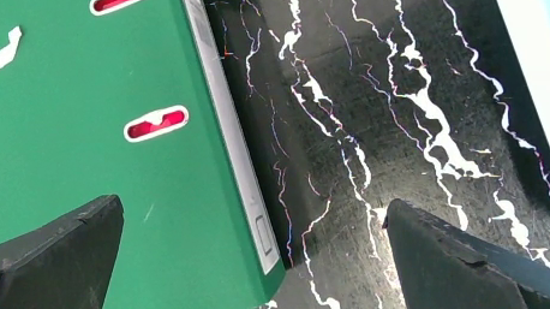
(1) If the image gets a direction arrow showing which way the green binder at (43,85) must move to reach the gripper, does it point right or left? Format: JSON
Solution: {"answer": "right"}
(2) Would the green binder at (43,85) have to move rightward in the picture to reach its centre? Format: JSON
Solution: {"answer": "yes"}
